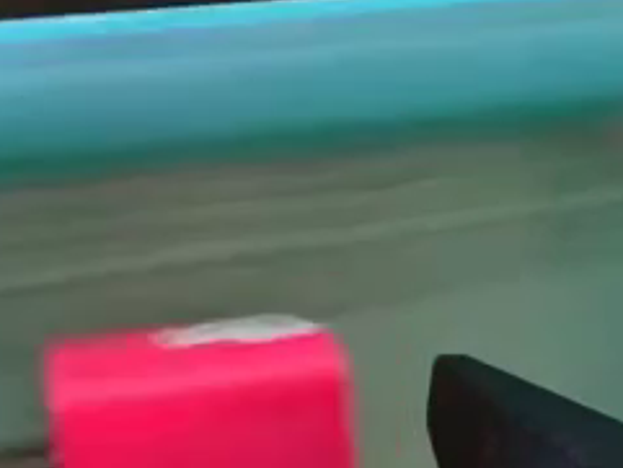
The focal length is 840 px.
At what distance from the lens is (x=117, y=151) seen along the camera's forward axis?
13.4cm

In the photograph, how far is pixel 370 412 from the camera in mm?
152

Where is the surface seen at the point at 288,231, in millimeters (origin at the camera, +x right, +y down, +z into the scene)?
(-5, 0, 149)

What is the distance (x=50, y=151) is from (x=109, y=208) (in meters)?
0.017

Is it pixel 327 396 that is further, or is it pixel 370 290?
pixel 370 290

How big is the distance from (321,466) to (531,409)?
0.101 ft

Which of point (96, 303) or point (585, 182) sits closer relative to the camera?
point (96, 303)

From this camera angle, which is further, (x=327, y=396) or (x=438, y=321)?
(x=438, y=321)

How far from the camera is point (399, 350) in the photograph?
0.505 feet

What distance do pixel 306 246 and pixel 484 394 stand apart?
0.058 metres

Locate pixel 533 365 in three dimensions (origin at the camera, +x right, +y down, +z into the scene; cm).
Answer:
(3.8, 2.4, 16.2)

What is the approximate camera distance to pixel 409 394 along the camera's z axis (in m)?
0.154

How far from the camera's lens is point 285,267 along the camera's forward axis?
14.8cm

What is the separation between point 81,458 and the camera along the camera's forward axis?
10.1 centimetres

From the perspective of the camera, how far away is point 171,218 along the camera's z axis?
0.466ft

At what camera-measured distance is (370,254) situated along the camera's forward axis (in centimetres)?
15.3

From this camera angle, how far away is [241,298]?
0.146m

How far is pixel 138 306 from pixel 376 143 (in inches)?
1.98

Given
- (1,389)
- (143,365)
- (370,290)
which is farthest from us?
(370,290)

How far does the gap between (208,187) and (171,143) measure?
1.3 cm

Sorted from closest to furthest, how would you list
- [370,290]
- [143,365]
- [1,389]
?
[143,365] → [1,389] → [370,290]

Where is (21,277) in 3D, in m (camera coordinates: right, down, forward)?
(-0.048, 0.007, 0.134)

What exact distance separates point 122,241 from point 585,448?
0.081m
